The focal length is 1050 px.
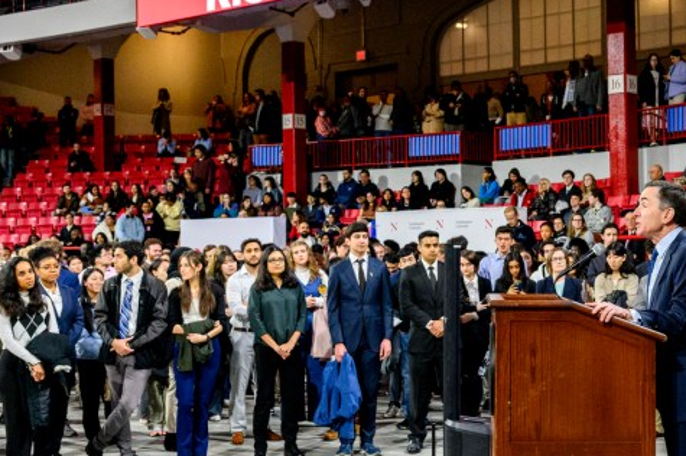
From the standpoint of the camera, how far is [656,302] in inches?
148

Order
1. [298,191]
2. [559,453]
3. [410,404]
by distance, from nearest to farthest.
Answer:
1. [559,453]
2. [410,404]
3. [298,191]

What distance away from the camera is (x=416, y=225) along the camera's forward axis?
39.9 ft

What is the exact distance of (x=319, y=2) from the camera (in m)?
15.8

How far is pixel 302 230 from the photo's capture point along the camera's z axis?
1304cm

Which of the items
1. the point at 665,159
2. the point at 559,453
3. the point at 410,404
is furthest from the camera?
the point at 665,159

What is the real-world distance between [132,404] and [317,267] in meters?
2.40

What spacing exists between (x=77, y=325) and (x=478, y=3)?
1646 centimetres

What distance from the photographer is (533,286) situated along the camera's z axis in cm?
824

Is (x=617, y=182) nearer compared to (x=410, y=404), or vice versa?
(x=410, y=404)

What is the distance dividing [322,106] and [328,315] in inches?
498

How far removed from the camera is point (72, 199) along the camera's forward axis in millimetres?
18198

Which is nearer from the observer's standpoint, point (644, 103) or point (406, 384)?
point (406, 384)

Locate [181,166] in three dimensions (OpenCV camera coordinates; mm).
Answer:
(-3140, -1189, 20337)

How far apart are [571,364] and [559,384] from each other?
76mm

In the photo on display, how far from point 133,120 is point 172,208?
381 inches

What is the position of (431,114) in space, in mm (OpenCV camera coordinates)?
(1515, -1950, 18191)

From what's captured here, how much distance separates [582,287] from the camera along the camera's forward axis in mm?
7930

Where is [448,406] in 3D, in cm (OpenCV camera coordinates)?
(54, 91, 536)

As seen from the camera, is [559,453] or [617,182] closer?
[559,453]

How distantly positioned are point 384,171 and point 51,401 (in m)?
12.0

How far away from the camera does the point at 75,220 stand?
17675 millimetres

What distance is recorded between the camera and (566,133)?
16.4 m
